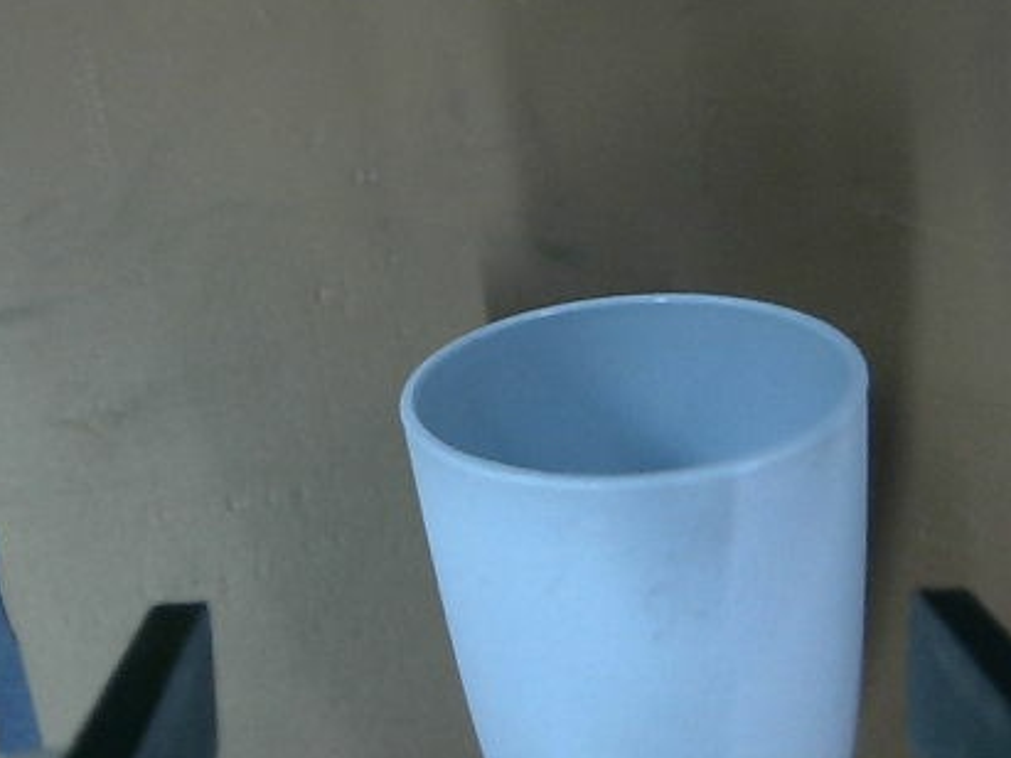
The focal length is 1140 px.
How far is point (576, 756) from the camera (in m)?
0.181
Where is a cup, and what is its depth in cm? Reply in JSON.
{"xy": [648, 552], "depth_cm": 16.7}
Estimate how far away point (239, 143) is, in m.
0.228
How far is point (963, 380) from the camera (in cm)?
24.0
